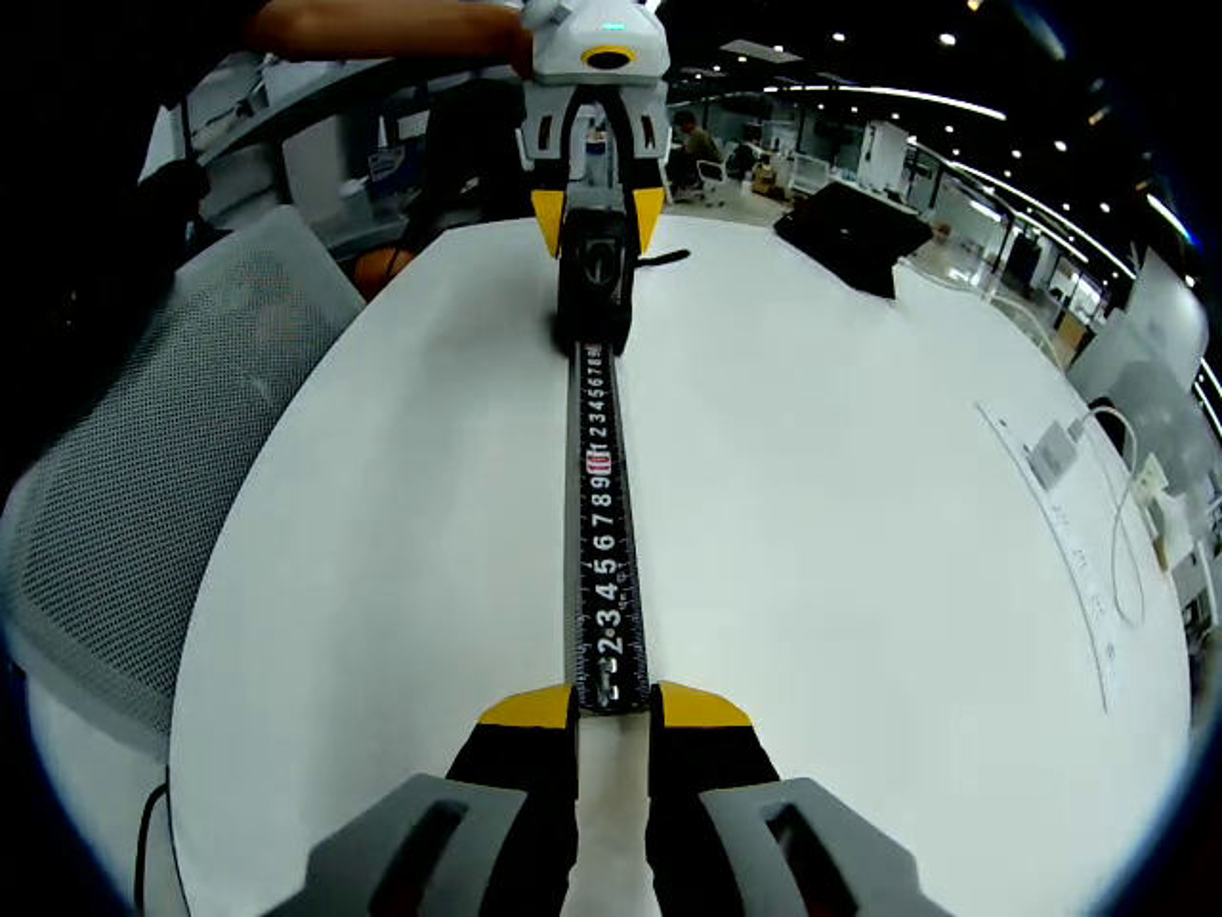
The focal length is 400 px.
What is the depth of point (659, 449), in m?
0.201
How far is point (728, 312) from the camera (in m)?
0.302
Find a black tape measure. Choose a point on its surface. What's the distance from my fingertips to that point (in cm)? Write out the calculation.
Where the fingertips would meet: pixel (628, 672), depth ~ 12.5 cm
Black tape measure: pixel (608, 654), depth ~ 12.5 cm
Ahead = object depth - fingertip depth = 12.5 - 12.5 = 0.0 cm
Right of the fingertips ~ -0.7 cm
Down from the fingertips ~ -0.7 cm
Distance = sqrt(ahead**2 + right**2 + down**2) = sqrt(0.0**2 + (-0.7)**2 + (-0.7)**2) = 1.0 cm
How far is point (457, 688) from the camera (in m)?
0.127
